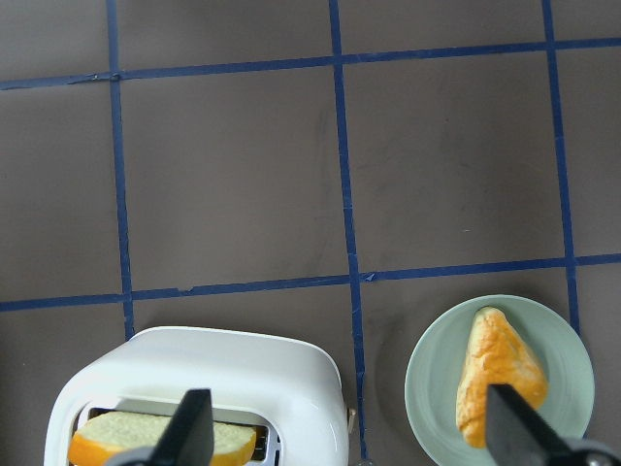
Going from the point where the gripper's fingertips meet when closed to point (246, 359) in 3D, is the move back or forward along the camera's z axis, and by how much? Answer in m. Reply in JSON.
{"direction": "forward", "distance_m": 0.224}

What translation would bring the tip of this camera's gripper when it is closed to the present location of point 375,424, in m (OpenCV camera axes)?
(0.057, 0.149, 0.326)

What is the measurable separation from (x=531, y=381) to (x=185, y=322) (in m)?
0.357

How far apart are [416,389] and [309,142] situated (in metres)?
0.288

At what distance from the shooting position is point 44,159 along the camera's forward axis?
48.8cm

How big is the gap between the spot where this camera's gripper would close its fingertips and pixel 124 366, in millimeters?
241

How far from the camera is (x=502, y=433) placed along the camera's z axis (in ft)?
0.438

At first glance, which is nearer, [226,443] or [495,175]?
[226,443]

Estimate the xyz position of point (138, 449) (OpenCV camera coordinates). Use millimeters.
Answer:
(-93, 116, 240)

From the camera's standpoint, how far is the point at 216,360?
37.4 centimetres

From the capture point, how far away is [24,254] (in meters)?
0.487

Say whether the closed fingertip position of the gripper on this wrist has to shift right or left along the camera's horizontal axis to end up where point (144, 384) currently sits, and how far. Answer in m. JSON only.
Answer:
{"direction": "left", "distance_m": 0.135}

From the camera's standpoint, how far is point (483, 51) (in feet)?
1.624

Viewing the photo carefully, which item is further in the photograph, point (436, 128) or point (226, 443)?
point (436, 128)

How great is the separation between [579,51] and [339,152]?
0.289m

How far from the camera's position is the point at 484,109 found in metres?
0.494

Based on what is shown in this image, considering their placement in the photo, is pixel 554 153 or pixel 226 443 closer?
pixel 226 443

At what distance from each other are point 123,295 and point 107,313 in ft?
0.085

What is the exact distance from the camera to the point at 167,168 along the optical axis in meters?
0.490

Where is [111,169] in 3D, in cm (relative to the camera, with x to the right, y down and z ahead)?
(-21.8, -6.9, 48.9)

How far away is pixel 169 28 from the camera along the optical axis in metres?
0.492

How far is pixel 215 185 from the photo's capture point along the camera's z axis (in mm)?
490

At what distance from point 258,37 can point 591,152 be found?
15.21 inches

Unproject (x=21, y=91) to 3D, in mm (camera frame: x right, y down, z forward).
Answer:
(-317, -154, 489)

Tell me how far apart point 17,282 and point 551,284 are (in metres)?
0.579
